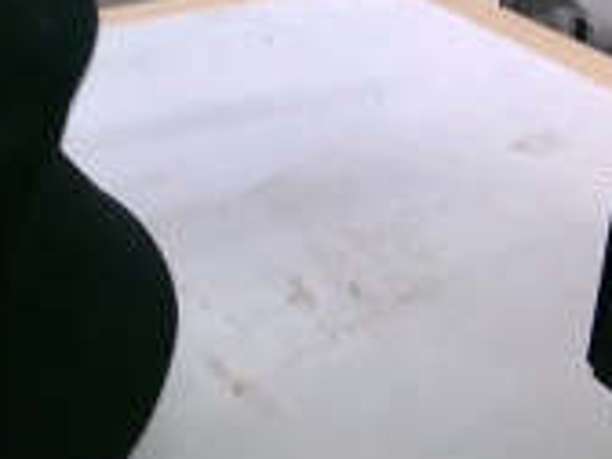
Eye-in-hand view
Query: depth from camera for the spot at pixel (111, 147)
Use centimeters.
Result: 49.7
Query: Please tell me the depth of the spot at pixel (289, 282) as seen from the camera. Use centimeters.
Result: 42.7
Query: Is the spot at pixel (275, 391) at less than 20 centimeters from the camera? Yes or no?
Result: no
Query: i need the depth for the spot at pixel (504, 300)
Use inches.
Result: 17.6
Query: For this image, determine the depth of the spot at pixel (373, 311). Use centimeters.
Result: 42.1
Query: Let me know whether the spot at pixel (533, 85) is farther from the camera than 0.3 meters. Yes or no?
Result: yes
